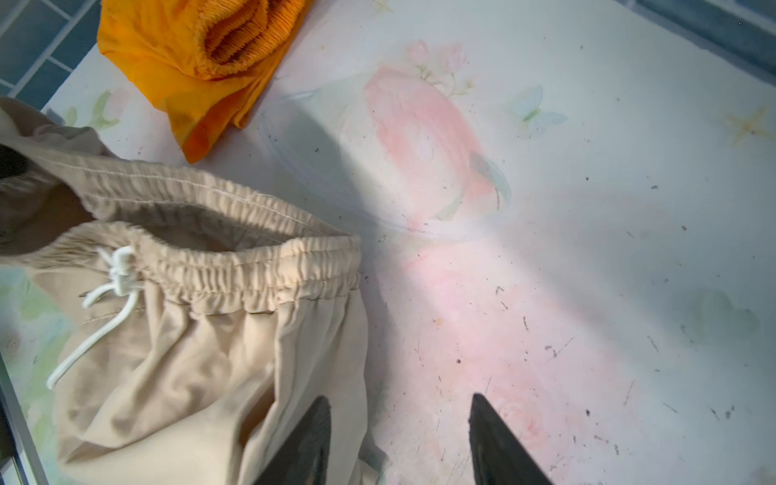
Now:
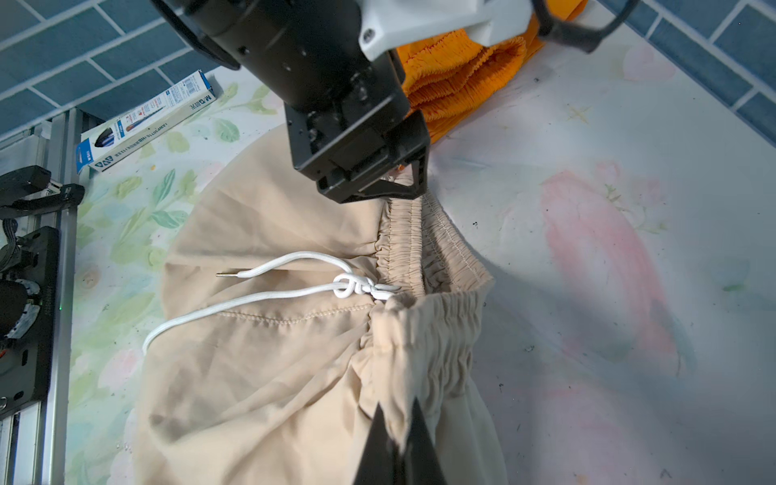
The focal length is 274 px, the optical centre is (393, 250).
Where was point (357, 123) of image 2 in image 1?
moved
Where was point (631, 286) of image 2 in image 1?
[452, 149]
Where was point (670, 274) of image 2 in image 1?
[481, 125]
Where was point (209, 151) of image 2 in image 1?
hidden
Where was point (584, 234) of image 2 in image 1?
[407, 120]
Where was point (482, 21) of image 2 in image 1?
moved
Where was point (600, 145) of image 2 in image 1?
[407, 29]
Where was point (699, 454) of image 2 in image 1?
[523, 264]
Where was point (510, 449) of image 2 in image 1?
[383, 323]
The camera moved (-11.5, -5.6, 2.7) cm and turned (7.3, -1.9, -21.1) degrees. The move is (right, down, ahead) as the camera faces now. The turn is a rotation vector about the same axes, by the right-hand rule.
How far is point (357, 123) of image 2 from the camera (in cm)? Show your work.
In image 1: it moved, so can't triangulate
Depth by eye ~ 12.0 cm
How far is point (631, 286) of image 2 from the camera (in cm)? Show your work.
In image 1: (452, 149)
Lens distortion: small
Corrected for the turn = (452, 149) rotated by (-7.3, 1.9, 21.1) degrees = (485, 214)
Shift in x = 485 - 631 = -146 px
Pixels from centre = 485 - 393 = 92 px
Depth = (focal length * move right - pixels from centre * move ahead) / shift = (274 * (-11.5) - 92 * 2.7) / (-146) = (-3151 - 248.4) / (-146) = -3399.4 / (-146) = 23.3 cm
